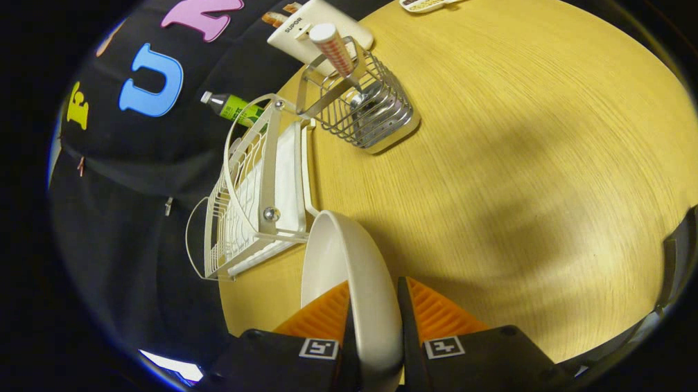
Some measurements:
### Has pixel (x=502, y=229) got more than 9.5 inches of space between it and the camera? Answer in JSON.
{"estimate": false}

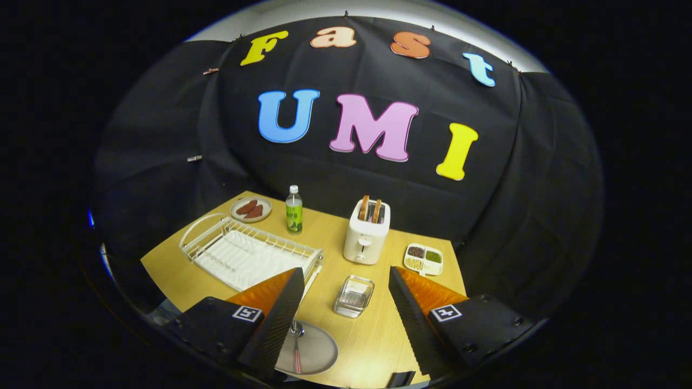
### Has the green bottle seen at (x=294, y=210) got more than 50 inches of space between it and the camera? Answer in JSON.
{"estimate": false}

